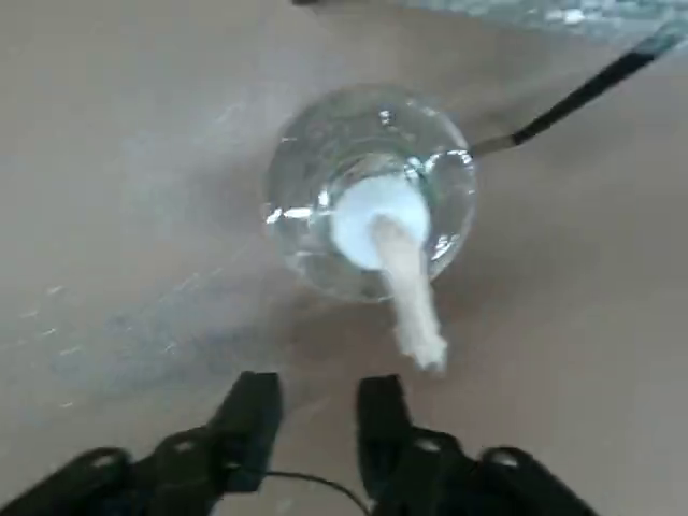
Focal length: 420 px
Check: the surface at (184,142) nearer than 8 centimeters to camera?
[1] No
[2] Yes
1
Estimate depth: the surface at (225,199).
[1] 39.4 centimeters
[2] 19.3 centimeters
2
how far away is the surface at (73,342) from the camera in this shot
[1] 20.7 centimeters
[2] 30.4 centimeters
1
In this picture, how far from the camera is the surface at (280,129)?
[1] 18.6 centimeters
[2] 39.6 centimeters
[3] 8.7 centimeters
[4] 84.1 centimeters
1
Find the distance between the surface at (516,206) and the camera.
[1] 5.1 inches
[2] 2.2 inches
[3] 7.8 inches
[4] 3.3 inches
3
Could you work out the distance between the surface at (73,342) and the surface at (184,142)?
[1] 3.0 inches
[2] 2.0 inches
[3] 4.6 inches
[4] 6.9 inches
3
